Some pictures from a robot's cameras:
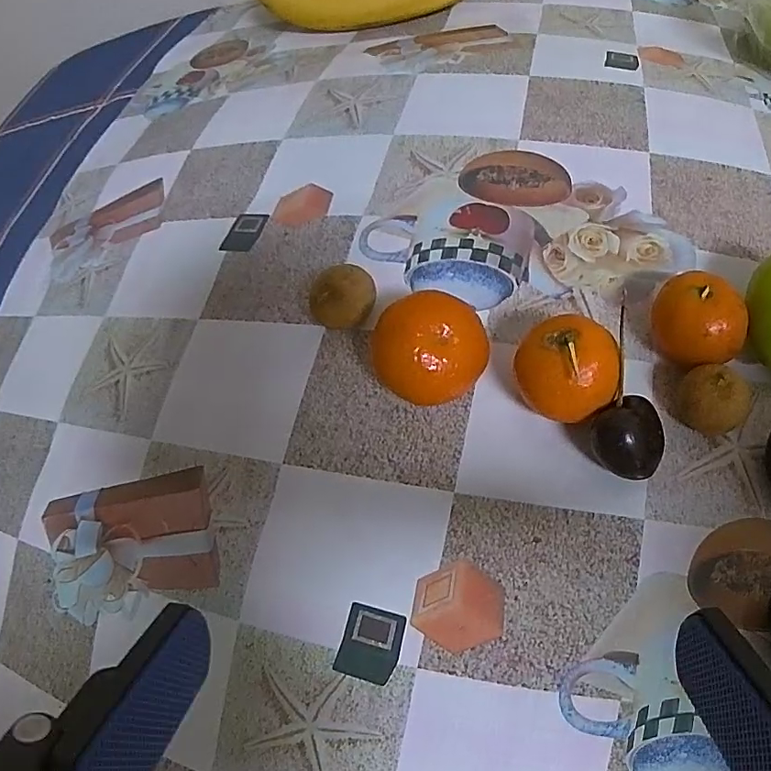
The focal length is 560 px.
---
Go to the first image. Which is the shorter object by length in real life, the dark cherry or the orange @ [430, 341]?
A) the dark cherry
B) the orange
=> A
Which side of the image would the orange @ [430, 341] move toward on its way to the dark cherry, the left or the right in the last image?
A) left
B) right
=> B
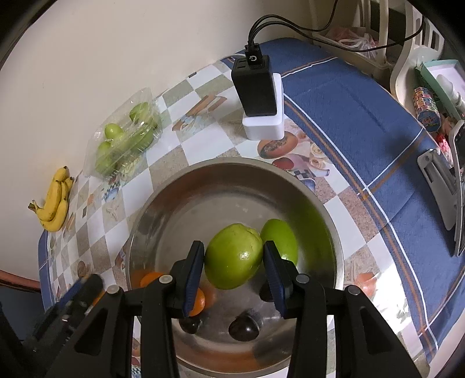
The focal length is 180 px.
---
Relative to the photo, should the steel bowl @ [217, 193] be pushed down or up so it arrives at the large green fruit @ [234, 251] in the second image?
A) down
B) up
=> A
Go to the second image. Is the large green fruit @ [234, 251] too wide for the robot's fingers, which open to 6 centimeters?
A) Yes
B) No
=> B
